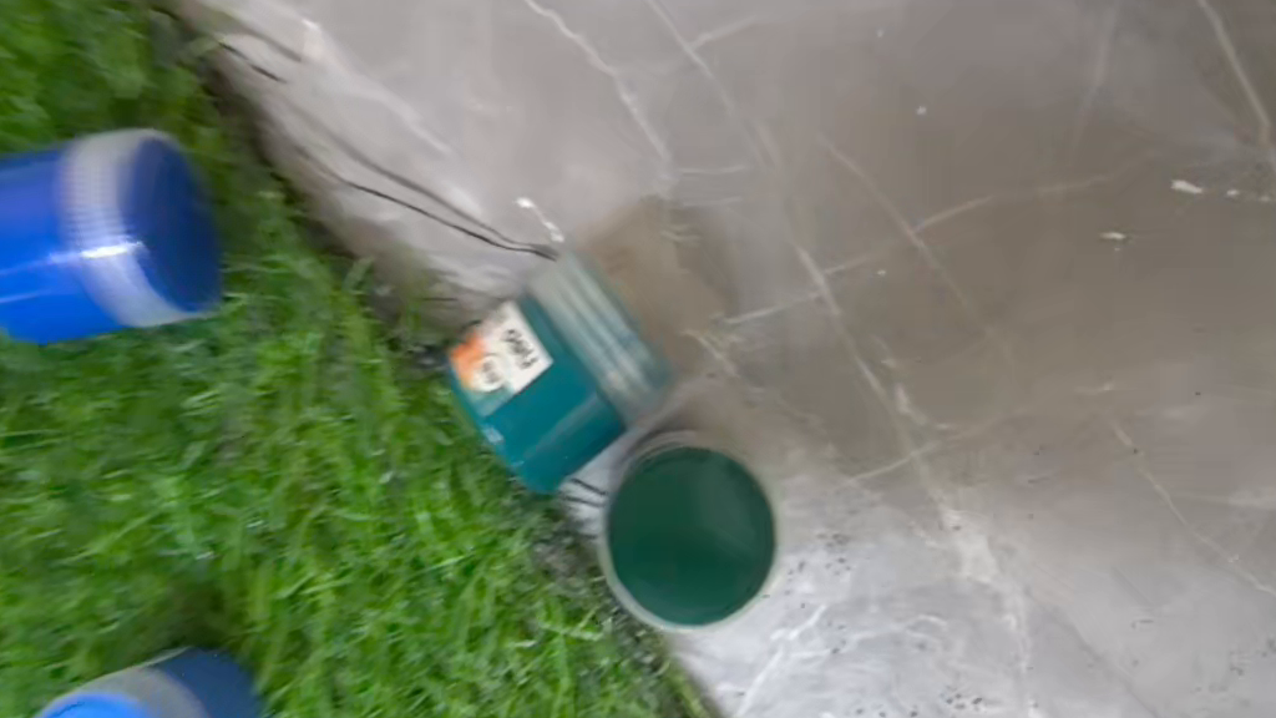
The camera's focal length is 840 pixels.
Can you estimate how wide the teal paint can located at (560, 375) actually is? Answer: 0.038 meters
